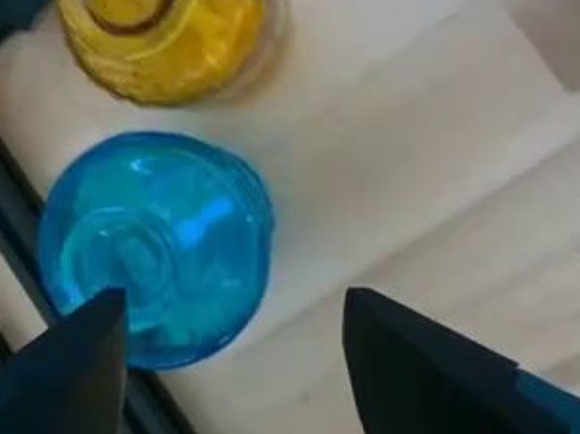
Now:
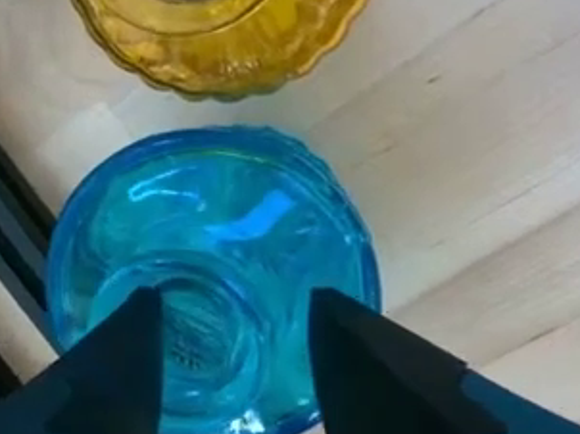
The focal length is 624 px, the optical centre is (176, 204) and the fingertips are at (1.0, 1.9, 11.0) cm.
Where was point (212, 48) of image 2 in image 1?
[150, 69]
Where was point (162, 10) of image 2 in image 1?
[118, 41]
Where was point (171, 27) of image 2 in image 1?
[124, 52]
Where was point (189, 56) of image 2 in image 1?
[136, 74]
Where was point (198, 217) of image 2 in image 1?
[148, 192]
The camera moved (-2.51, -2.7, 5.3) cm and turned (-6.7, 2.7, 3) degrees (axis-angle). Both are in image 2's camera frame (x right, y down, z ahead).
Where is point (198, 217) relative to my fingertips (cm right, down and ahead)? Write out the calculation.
Match in image 1: (148, 192)
Lens distortion: small
Corrected for the turn = (148, 192) rotated by (6.7, -2.7, -3) degrees = (116, 121)
Shift in y = 121 - 217 = -96 px
Pixels from centre = 121 - 204 = -83 px
Depth = (focal length * move down - pixels from centre * move ahead) / shift = (624 * (-2.7) - (-83) * 5.3) / (-96) = (-1684.8 - (-439.9)) / (-96) = -1244.9 / (-96) = 13.0 cm
Right of the camera = (x - centre x) * depth / focal length = (198 - 176) * 13.0 / 624 = 0.5 cm
Down from the camera = (y - centre y) * depth / focal length = (217 - 204) * 13.0 / 624 = 0.3 cm
From the fingertips = (right, down, depth) - fingertips = (0.5, 0.3, 13.0) - (1.0, 1.9, 11.0) = (-0.5, -1.6, 2.0) cm
Between the fingers? no
